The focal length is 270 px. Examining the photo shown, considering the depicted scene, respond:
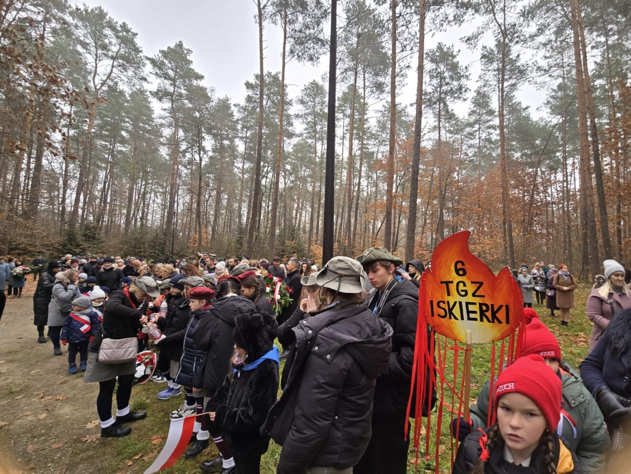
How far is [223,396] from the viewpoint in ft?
7.69

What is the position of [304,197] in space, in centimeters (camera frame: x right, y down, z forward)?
(-162, -562, 3875)

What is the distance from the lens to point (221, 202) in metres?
34.9

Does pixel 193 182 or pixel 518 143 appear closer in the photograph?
pixel 518 143

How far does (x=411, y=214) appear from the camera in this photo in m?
10.0

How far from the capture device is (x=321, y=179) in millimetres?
26469

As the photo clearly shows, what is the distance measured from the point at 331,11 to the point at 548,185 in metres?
24.4

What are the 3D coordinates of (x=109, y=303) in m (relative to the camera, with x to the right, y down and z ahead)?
(-2.55, 0.83, 3.33)

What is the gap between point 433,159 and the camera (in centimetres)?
2369

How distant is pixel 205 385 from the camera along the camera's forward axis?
9.27ft

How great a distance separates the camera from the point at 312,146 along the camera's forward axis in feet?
86.6

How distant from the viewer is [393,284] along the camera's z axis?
235 cm

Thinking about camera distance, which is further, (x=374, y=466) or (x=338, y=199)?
(x=338, y=199)

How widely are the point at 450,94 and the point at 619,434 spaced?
1913 centimetres

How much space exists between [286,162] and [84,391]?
25.0 m

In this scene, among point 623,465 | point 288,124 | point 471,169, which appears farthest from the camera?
point 471,169

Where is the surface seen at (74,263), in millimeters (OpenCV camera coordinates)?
(-8271, 895, 9234)

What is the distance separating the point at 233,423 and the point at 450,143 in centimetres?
2882

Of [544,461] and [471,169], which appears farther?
[471,169]

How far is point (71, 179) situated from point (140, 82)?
1096 centimetres

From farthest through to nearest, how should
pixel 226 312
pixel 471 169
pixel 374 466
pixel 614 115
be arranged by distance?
pixel 471 169 > pixel 614 115 > pixel 226 312 > pixel 374 466

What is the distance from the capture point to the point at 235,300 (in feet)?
9.62

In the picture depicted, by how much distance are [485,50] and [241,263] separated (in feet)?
61.4
